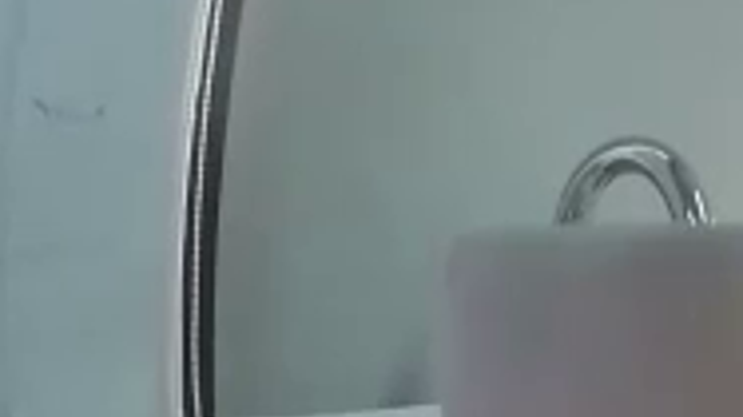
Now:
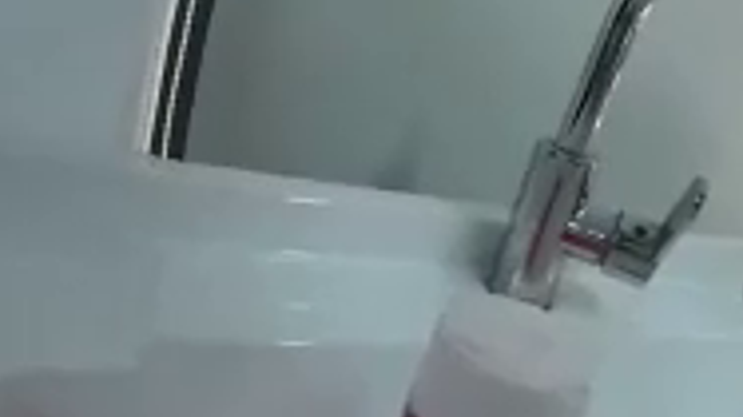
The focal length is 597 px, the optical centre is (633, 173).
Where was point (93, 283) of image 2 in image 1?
out of view
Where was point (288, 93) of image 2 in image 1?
[295, 323]
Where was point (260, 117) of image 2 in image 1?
[273, 357]
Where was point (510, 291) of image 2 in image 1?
out of view
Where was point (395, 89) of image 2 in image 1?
[390, 298]
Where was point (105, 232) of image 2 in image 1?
out of view
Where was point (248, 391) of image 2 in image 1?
out of view
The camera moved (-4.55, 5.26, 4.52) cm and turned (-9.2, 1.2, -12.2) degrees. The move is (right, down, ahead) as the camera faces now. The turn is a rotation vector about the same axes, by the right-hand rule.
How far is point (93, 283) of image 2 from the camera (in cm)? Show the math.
In image 1: out of view, so can't triangulate
Depth by eye ~ 23.3 cm
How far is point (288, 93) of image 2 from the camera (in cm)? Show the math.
In image 1: (295, 323)
Lens distortion: too large to triangulate
Depth by eye ~ 44.1 cm
